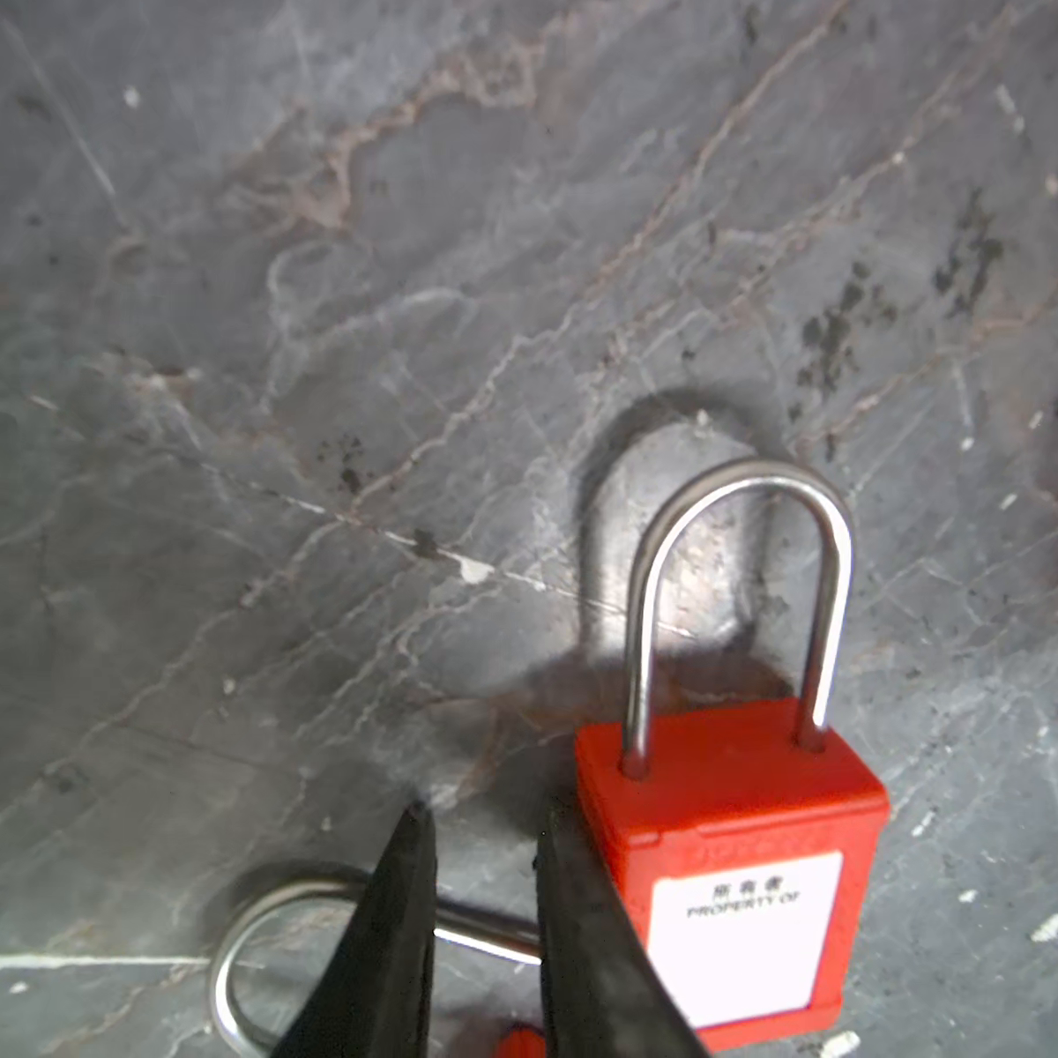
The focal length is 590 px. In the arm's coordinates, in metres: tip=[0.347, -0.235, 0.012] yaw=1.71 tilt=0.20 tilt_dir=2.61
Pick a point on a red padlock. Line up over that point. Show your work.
Red padlock: pixel (723, 805)
Where the gripper would land: (479, 826)
Offset right in the picture ~ 0.031 m
Offset up in the picture ~ 0.017 m
Picture right, in the arm's axes = (cos(yaw), sin(yaw)) = (cos(1.71), sin(1.71)) = (-0.139, 0.990)
Picture up, in the arm's axes = (-sin(yaw), cos(yaw)) = (-0.990, -0.139)
Move = offset right * picture right + offset up * picture up = 0.031 * (-0.139, 0.990) + 0.017 * (-0.990, -0.139) = (-0.021, 0.028) m
New position = tip + move = (0.347, -0.235) + (-0.021, 0.028) = (0.326, -0.207) m
Distance to move = sqrt((-0.021)**2 + 0.028**2) = 0.035 m
Lined up already (within 0.02 m)? 0.035 >= 0.02, so no
